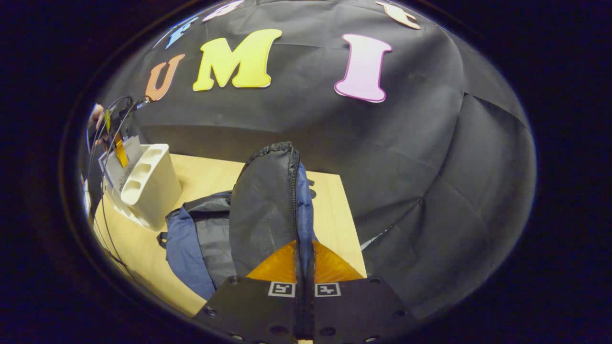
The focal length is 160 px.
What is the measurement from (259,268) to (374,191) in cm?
67.1

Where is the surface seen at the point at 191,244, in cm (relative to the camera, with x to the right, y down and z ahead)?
(-29.1, 17.0, 30.8)

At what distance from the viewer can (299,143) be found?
1.905 ft

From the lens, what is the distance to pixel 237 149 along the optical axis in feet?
2.038

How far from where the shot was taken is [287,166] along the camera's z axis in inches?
6.12

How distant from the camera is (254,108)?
1.602ft

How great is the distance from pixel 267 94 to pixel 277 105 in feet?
0.194

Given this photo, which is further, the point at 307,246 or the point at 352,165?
the point at 352,165

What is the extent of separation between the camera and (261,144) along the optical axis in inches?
23.19

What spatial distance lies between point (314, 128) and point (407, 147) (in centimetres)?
36.3

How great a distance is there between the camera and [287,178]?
15.2cm

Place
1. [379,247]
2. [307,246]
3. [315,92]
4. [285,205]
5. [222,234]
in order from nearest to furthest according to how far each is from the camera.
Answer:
[307,246] < [285,205] < [222,234] < [315,92] < [379,247]

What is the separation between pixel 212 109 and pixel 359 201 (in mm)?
813

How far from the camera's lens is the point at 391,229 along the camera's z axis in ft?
2.481

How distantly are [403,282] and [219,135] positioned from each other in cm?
122.2

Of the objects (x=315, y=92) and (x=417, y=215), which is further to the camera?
(x=417, y=215)

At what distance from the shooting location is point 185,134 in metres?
0.566

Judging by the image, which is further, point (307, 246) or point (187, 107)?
point (187, 107)

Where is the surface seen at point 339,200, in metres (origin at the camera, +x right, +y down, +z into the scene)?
(0.138, 0.057, 0.583)

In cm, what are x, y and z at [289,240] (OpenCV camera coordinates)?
(-1.3, 5.5, 13.8)

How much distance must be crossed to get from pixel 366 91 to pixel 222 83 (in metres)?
0.528

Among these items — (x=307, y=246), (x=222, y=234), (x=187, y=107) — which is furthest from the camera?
(x=187, y=107)

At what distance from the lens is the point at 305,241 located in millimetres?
131
